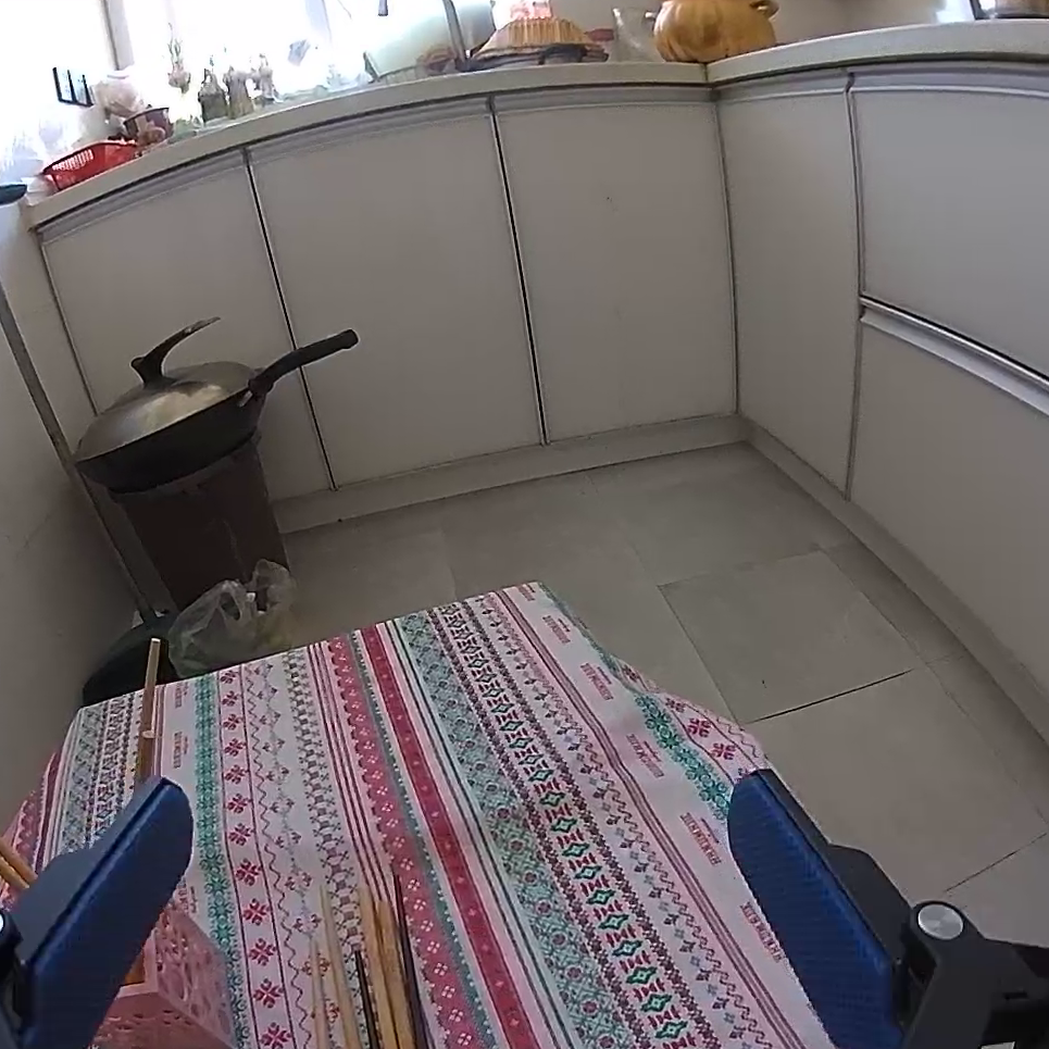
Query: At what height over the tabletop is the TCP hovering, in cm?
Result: The drop is 23.9 cm.
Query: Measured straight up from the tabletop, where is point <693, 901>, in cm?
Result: It's 0.0 cm up.
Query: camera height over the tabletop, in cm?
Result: The camera is at 34.4 cm.
